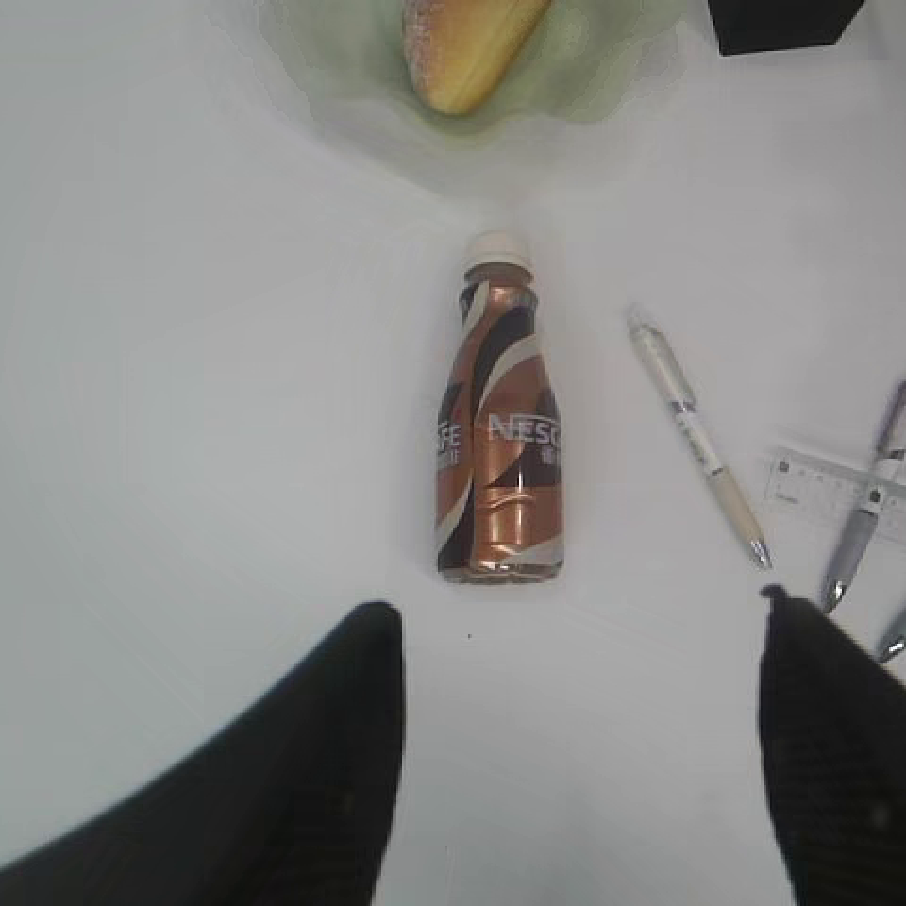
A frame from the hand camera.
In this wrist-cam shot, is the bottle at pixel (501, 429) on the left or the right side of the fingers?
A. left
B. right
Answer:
A
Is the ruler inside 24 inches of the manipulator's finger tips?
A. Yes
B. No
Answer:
A
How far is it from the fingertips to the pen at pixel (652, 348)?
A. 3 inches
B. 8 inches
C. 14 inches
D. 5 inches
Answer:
C
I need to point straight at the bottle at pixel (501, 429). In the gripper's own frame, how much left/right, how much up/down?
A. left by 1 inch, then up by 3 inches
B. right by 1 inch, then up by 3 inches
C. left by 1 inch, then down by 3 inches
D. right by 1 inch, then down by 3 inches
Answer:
C
